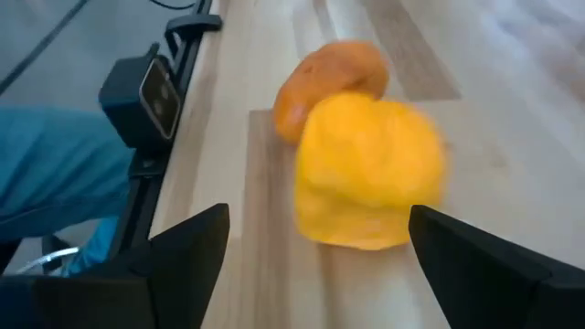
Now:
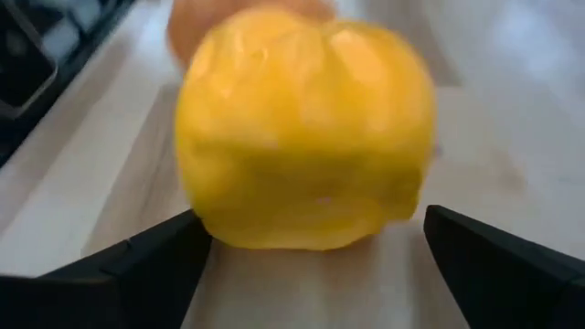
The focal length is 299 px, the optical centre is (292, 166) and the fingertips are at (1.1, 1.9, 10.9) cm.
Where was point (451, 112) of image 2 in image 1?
[452, 118]
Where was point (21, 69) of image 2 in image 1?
[166, 110]
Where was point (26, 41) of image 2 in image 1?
[168, 90]
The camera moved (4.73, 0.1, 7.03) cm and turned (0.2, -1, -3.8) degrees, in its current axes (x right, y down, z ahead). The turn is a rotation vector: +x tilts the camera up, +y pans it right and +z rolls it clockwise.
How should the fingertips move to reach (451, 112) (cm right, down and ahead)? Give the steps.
Match in image 1: (452, 118)
Lens distortion: small
Corrected for the turn = (452, 118) rotated by (-0.2, 1, 3.8) degrees = (462, 130)
Disparity in y = 130 − 112 = 18 px
Pixels from centre = 130 − 166 = -36 px
Depth = (focal length × move down − pixels from centre × move ahead) ÷ disparity = (299 × 0.1 − (-36) × 7.03) ÷ 18 = (29.9 − (-253.08)) ÷ 18 = 282.98 ÷ 18 = 15.7 cm
Right of the camera = (x − centre x) × depth ÷ focal length = (451 − 292) × 15.7 ÷ 299 = 8.3 cm
Down from the camera = (y − centre y) × depth ÷ focal length = (112 − 166) × 15.7 ÷ 299 = -2.8 cm
Offset = (right, down, depth) − fingertips = (8.3, -2.8, 15.7) − (1.1, 1.9, 10.9) = (7.2, -4.7, 4.8) cm
Would closing now pinch that exact spot? no
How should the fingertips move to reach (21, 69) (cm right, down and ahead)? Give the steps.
Match in image 1: (166, 110)
Lens distortion: small
Corrected for the turn = (166, 110) rotated by (-0.2, 1, 3.8) degrees = (176, 103)
Disparity in x = 176 − 21 = 155 px
Pixels from centre = 176 − 292 = -116 px
Depth = (focal length × move right − pixels from centre × move ahead) ÷ disparity = (299 × 4.73 − (-116) × 7.03) ÷ 155 = (1414.27 − (-815.48)) ÷ 155 = 2229.75 ÷ 155 = 14.4 cm
Right of the camera ≈ -13.2 cm
Down from the camera ≈ -4.7 cm
Offset = (right, down, depth) − fingertips = (-13.2, -4.7, 14.4) − (1.1, 1.9, 10.9) = (-14.3, -6.6, 3.5) cm
Would closing now pinch that exact spot? no
